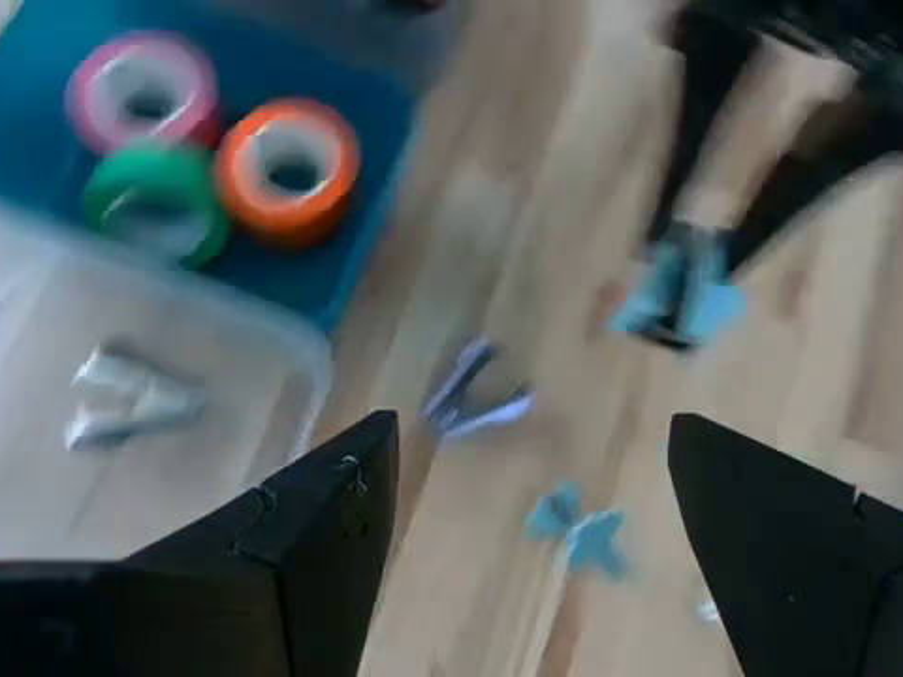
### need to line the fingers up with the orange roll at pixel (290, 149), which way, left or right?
For alignment with the orange roll at pixel (290, 149), the direction of travel is left.

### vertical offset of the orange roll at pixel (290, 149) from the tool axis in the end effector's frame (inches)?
The up/down move of the end effector in its own frame that lines it up with the orange roll at pixel (290, 149) is 1.7 inches up.

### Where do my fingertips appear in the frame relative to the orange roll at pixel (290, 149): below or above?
The fingertips appear below the orange roll at pixel (290, 149) in the frame.

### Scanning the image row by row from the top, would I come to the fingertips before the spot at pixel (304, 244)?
No.

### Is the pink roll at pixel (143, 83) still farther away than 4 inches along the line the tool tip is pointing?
Yes

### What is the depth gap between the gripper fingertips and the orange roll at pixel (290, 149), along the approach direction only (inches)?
The approach depth from the fingertips to the orange roll at pixel (290, 149) is about 8.4 inches.

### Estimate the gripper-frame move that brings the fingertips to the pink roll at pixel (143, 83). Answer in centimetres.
The fingertips will meet the pink roll at pixel (143, 83) after a gripper-frame move of 17.6 centimetres left, 7.4 centimetres up and 22.4 centimetres forward.

